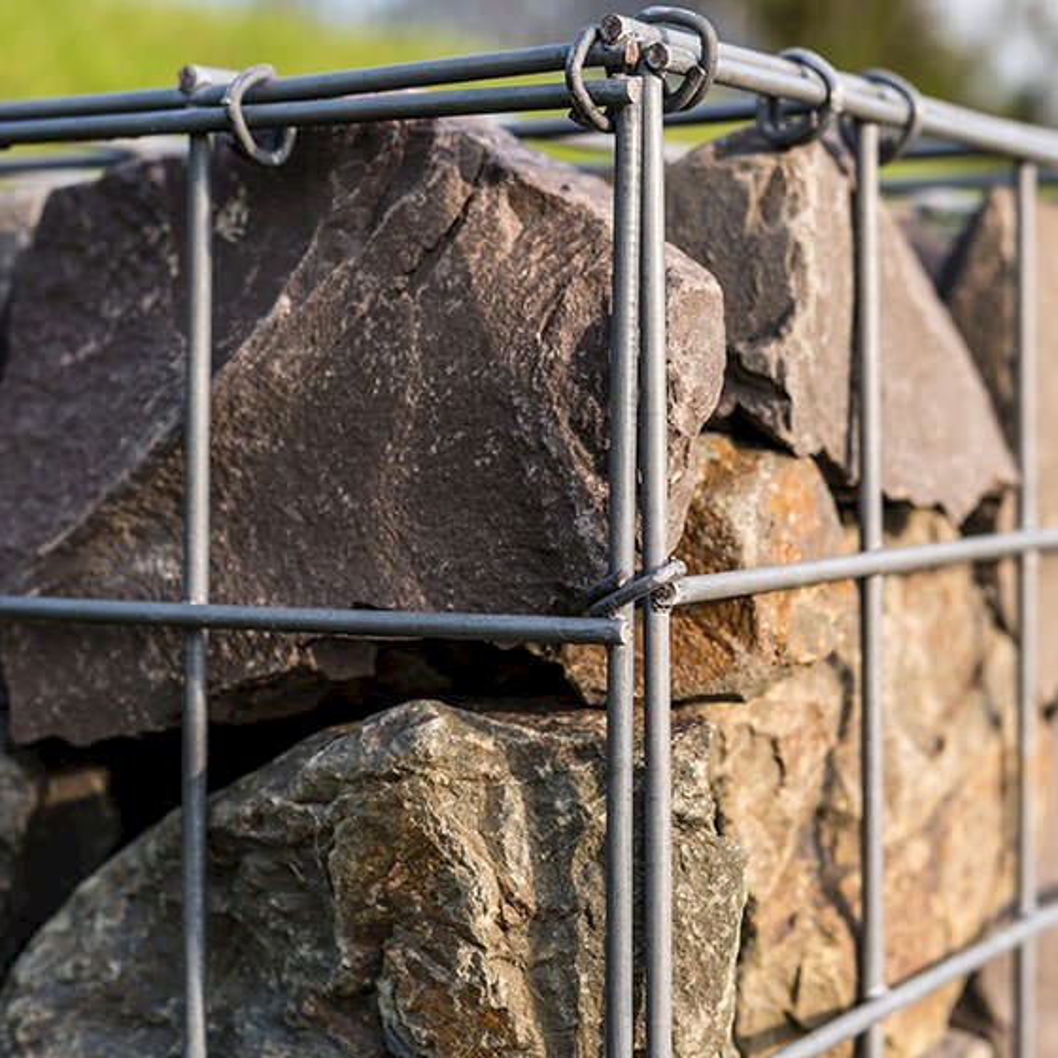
Estimate the wire clip located at (x=805, y=118)'s real width, not how big it looks in the image. (Unit: centimetres) Reply in plain English.
2.5 centimeters
Camera distance of the wire loop located at (x=579, y=87), in centimetres? Reply in plain English.
Depth: 59.4 centimeters.
How far apart are the wire clip located at (x=805, y=118) and the wire loop located at (x=579, y=87) in real space, point to point, in centimetres? Reply in plain English.
Estimated: 12.3 centimeters.
